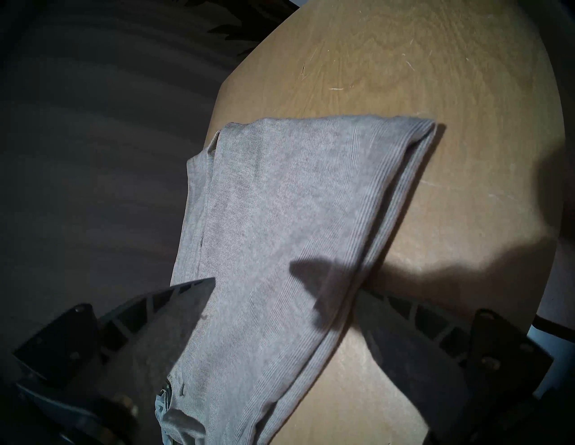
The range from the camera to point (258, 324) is 16.8 cm.
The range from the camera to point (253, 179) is 22.1 cm.
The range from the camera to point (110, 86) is 73.5 cm.
